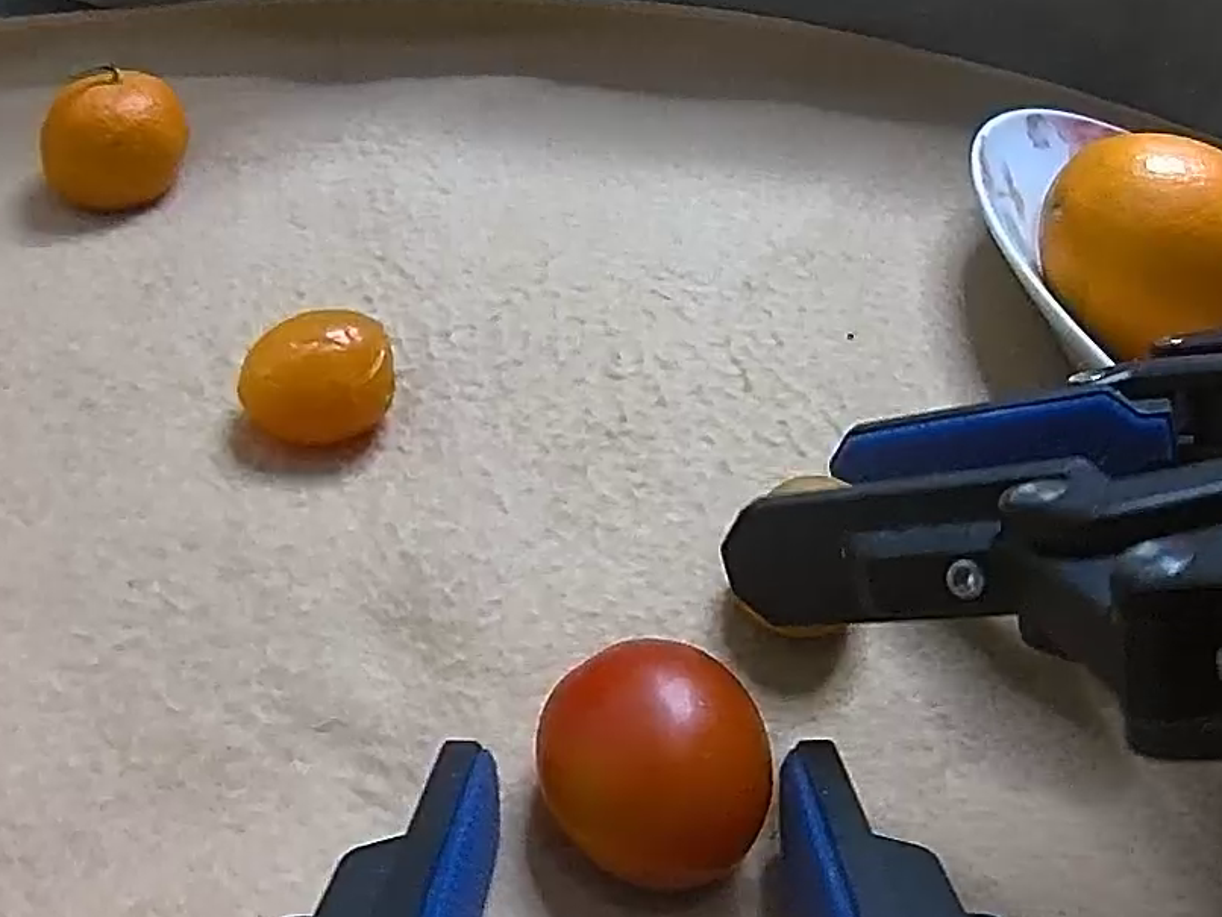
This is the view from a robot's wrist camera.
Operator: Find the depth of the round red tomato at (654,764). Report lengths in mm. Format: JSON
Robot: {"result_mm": 109}
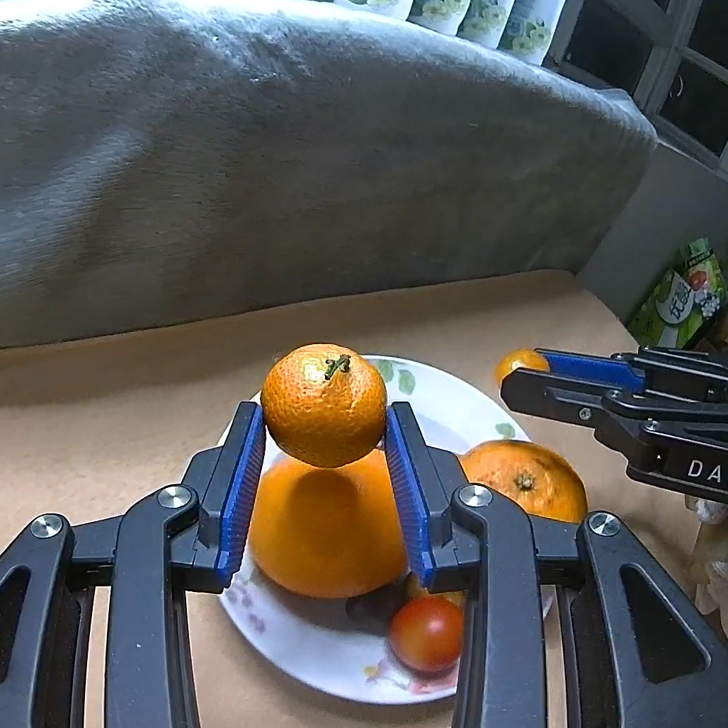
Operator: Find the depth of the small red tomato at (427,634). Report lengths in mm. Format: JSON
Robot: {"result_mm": 126}
